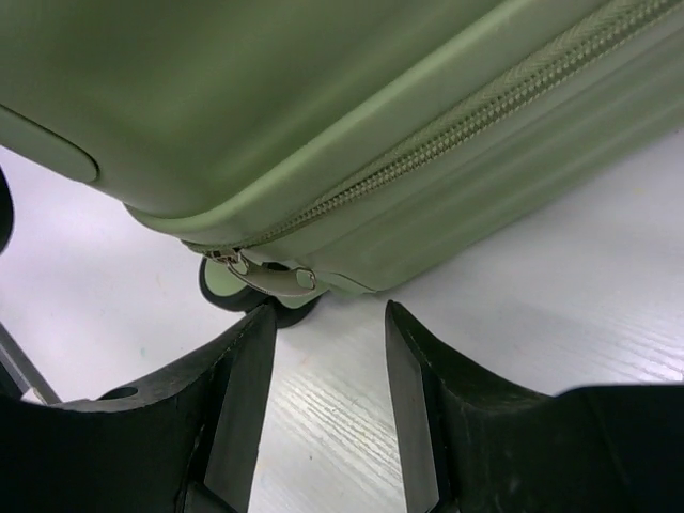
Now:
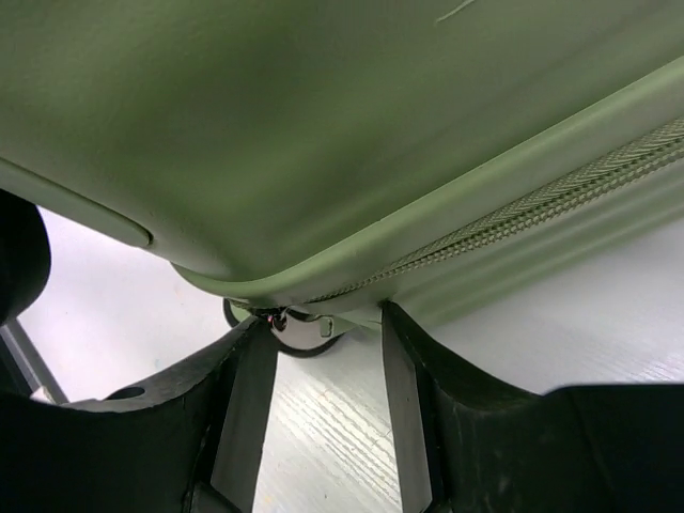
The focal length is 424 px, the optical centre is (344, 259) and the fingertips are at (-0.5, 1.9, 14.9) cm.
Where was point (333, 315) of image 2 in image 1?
[295, 264]
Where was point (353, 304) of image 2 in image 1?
[313, 243]
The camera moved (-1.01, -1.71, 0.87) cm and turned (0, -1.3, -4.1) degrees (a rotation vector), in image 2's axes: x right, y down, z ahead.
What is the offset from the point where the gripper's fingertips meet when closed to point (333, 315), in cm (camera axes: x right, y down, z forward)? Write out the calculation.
Match in image 1: (295, 264)
Lens distortion: small
Without the rotation = (295, 264) rotated by (0, 1.3, 4.1) degrees = (304, 261)
Parallax in y = 261 - 315 = -54 px
Pixels from centre = 261 - 259 = 2 px
Depth = (focal length * move down - pixels from centre * move ahead) / parallax = (424 * (-1.71) - 2 * 0.87) / (-54) = (-725.04 - 1.74) / (-54) = -726.78 / (-54) = 13.5 cm
Right of the camera = (x - centre x) * depth / focal length = (333 - 344) * 13.5 / 424 = -0.4 cm
Down from the camera = (y - centre y) * depth / focal length = (315 - 259) * 13.5 / 424 = 1.8 cm
Offset = (right, down, depth) - fingertips = (-0.4, 1.8, 13.5) - (-0.5, 1.9, 14.9) = (0.1, -0.1, -1.4) cm
Is that point where the fingertips would close? maybe
